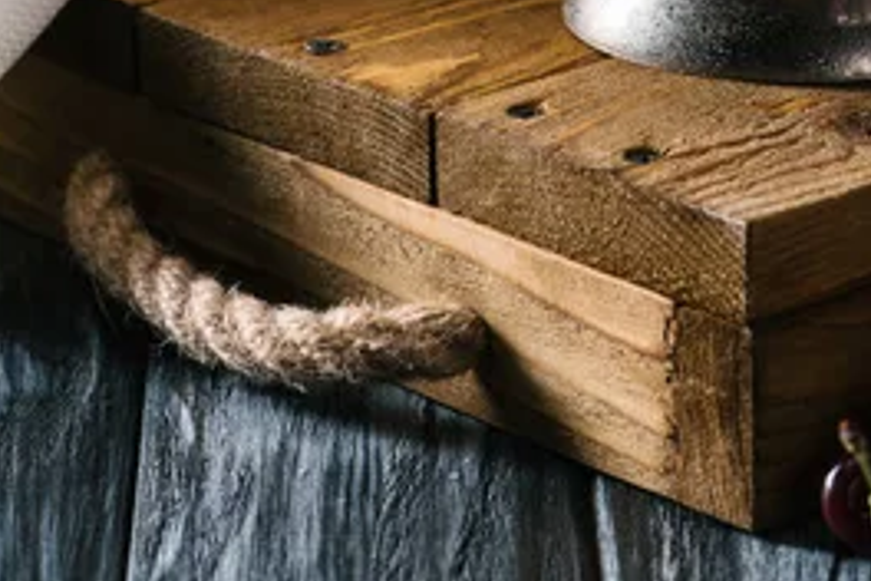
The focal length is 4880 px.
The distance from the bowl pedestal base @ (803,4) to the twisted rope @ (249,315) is 13 cm.
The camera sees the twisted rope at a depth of 100 cm.
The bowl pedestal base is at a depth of 102 cm.
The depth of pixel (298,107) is 103 cm.
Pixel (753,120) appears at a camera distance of 99 cm.
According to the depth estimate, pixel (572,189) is 97 cm from the camera.
